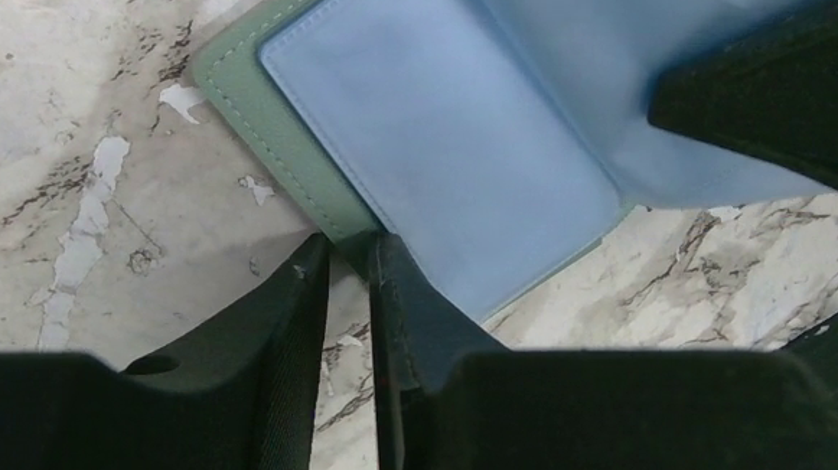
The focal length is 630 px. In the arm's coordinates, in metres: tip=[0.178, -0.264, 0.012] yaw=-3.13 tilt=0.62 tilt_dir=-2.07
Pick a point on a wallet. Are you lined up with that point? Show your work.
Wallet: pixel (430, 80)
Spot straight below the gripper: (348, 245)
Offset right in the image ≈ 0.019 m
Offset up in the image ≈ 0.039 m
Image right, in the arm's axes = (cos(yaw), sin(yaw)) = (cos(-3.13), sin(-3.13)) = (-1.000, -0.012)
Image up, in the arm's axes = (-sin(yaw), cos(yaw)) = (0.012, -1.000)
Move = offset right · image right + offset up · image up = 0.019 · (-1.000, -0.012) + 0.039 · (0.012, -1.000) = (-0.019, -0.039) m
Target = tip + move = (0.178, -0.264) + (-0.019, -0.039) = (0.159, -0.303) m
Length of the move = √((-0.019)² + (-0.039)²) = 0.043 m
Lined up (within 0.02 m)? 0.043 ≥ 0.02, so no
